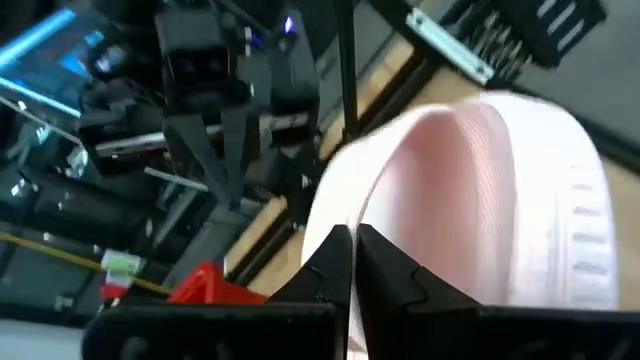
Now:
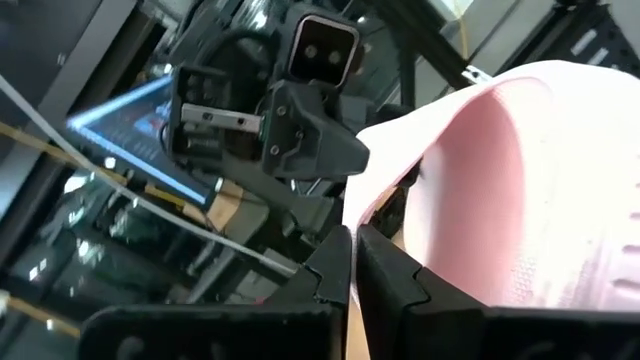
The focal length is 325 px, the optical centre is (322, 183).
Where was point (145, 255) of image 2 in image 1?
[109, 194]
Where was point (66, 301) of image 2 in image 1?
[54, 219]
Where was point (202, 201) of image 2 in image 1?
hidden
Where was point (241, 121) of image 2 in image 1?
moved
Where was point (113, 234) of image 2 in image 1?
[71, 176]
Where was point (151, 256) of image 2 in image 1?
[116, 195]
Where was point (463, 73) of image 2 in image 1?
[407, 17]
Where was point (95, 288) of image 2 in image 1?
[78, 209]
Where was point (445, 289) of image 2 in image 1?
on the gripper
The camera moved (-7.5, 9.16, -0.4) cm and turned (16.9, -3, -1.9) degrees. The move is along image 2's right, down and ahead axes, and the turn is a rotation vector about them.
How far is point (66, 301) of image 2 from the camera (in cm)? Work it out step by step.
In image 1: (54, 219)
Lens distortion: small
Corrected for the turn = (54, 219) rotated by (-16.9, 3, 1.9) degrees = (60, 309)
Disparity in y = 309 − 301 = 8 px, too small to triangulate
Depth by eye ≈ 295.0 cm
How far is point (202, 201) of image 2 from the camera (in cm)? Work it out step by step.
In image 1: hidden, so can't triangulate
Depth by eye ≈ 80.2 cm
